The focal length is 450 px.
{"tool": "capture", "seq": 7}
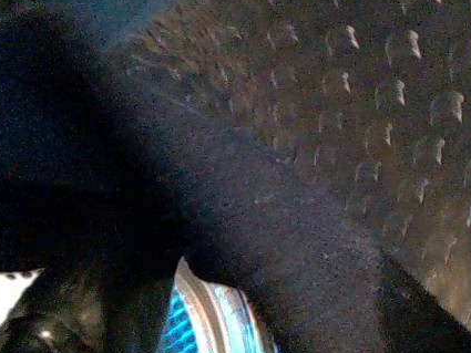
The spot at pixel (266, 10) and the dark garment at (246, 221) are 24.0 cm apart.
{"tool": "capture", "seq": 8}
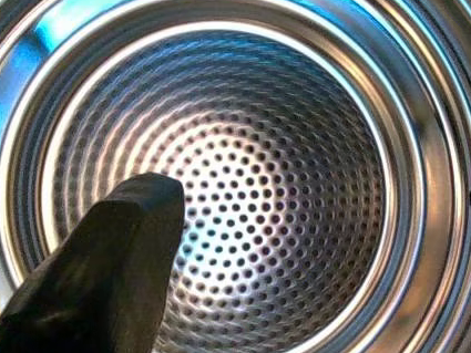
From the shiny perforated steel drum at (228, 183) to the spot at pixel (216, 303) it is 11.1 cm.
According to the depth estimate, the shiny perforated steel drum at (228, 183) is 41.5 cm from the camera.
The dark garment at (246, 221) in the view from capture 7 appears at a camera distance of 6.7 cm.
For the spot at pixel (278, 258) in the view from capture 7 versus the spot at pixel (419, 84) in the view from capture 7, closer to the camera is the spot at pixel (278, 258) in the view from capture 7.
